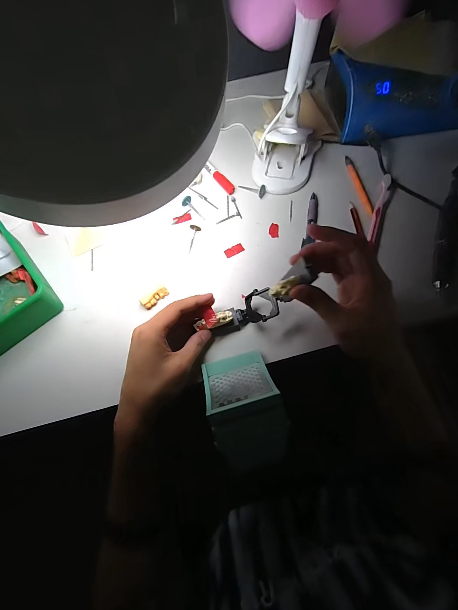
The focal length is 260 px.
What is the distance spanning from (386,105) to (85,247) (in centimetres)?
54.8

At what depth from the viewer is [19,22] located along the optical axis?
0.191 metres

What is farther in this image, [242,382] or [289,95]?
[289,95]

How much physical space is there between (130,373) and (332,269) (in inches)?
9.80

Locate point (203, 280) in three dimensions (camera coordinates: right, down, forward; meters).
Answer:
(-0.037, -0.036, 0.384)

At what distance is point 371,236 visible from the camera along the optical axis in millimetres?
389

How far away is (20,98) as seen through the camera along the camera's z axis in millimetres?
193

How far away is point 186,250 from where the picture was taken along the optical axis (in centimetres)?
40.3

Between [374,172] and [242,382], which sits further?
[374,172]

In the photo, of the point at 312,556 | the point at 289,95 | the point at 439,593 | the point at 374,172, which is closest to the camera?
the point at 439,593

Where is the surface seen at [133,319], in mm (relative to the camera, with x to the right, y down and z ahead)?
(-135, 20, 370)

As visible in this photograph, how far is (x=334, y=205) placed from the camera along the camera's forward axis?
423mm

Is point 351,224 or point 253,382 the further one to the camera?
point 351,224

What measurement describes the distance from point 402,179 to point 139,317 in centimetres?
47.7

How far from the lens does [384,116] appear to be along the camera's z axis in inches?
17.76

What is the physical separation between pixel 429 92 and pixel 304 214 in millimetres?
293

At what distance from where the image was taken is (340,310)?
254 mm

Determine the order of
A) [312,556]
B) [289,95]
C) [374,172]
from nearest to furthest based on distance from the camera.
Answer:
[312,556], [289,95], [374,172]

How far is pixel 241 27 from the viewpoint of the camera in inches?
15.19

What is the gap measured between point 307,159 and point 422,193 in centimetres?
19.0

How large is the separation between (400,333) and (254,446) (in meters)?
0.184

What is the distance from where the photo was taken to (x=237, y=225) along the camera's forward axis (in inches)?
16.43

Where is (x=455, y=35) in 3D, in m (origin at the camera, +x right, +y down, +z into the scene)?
(0.370, -0.440, 0.431)
